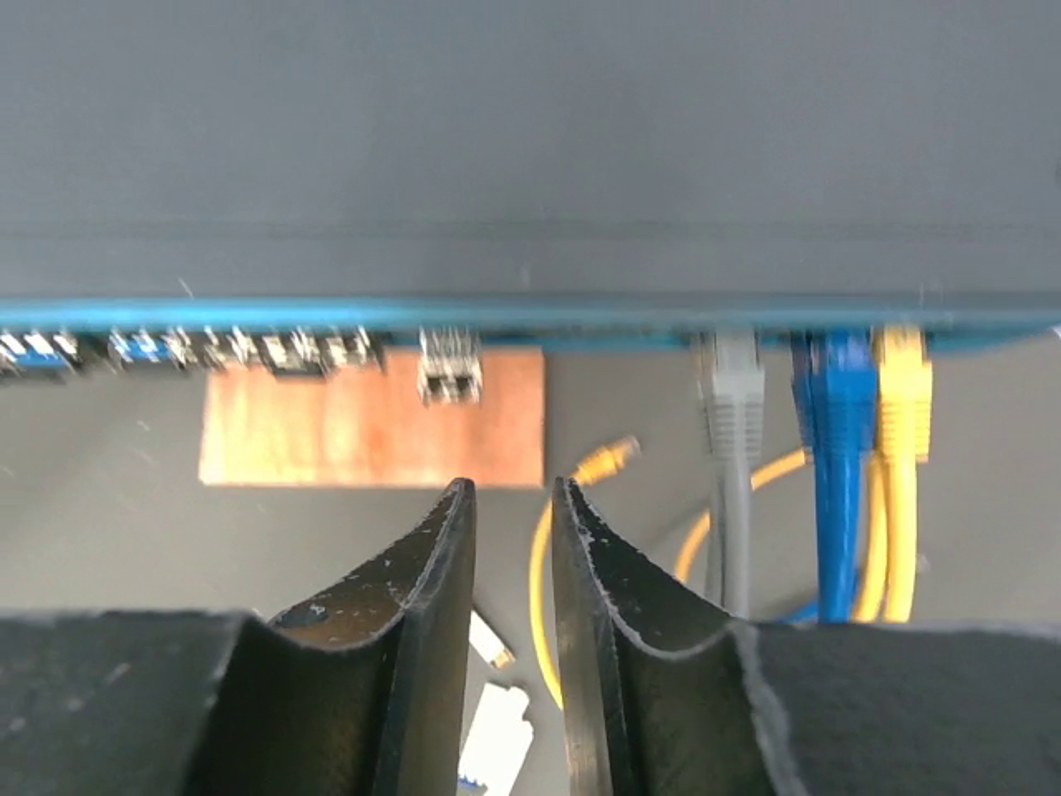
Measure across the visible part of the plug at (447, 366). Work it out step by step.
Physical size: about 1.4 cm
Edge pixels: (418, 366), (479, 366)
Size in the image = 479 - 418 = 61 px
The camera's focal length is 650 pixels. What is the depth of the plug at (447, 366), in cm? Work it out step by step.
Depth = focal length * physical size / size in the image = 650 * 1.4 / 61 = 14.9 cm
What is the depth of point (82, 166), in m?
0.140
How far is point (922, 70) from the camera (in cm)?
15.0
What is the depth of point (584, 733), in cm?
7.7
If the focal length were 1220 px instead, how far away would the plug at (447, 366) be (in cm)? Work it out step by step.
Depth = focal length * physical size / size in the image = 1220 * 1.4 / 61 = 28.0 cm
